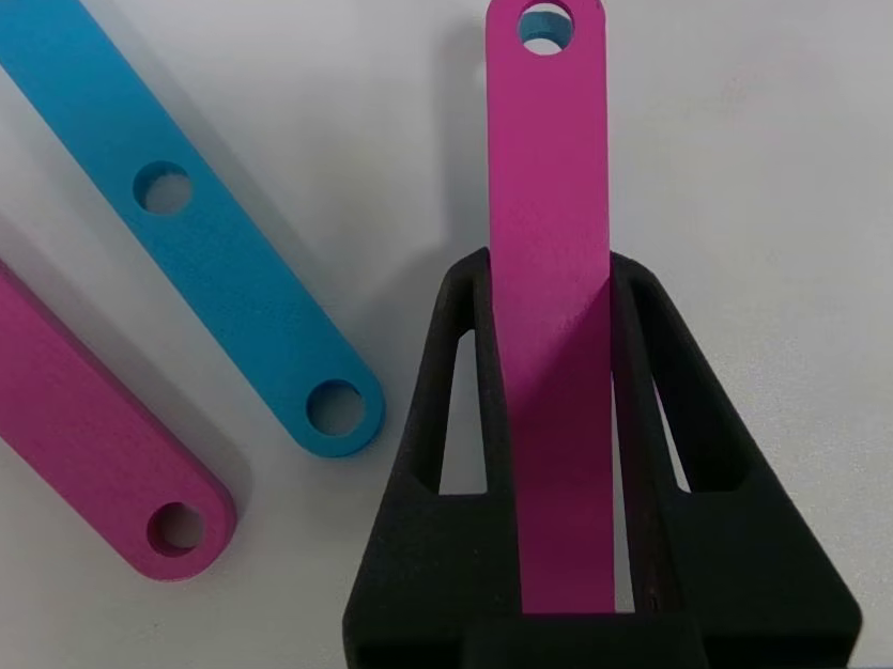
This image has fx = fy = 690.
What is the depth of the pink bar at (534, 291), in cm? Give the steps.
Real span ≈ 1.9 cm
Edge pixels: (492, 292), (609, 290)
Span in the image = √((609 - 492)² + (292 - 290)²) = 117 px
Distance from the camera = focal length · real span / span in the image = 690 · 1.9 / 117 = 11.2 cm
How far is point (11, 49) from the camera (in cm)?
12.6
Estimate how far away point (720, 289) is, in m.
0.146
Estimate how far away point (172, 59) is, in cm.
13.7
